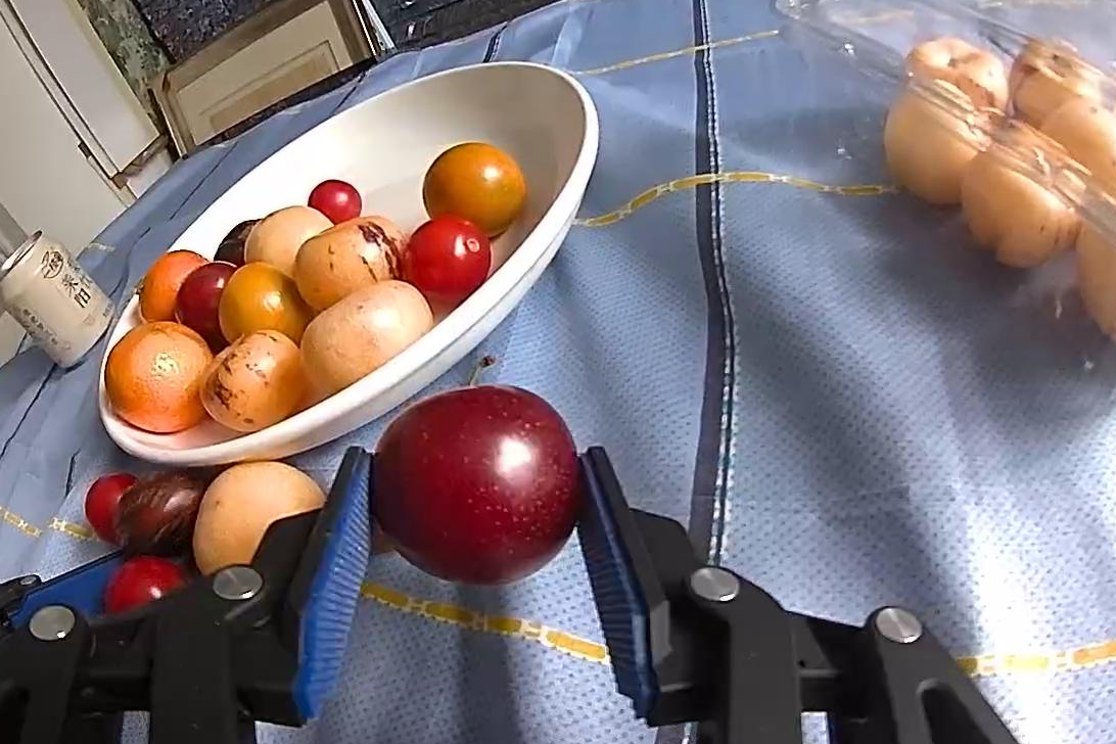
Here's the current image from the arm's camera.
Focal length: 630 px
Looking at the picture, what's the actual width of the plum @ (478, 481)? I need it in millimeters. 37 mm, roughly.
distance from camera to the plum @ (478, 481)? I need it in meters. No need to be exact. Its depth is about 0.10 m.
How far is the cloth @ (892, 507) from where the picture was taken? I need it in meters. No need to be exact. That's 0.11 m.
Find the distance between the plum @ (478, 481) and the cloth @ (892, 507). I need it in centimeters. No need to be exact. About 10 cm, straight-line.
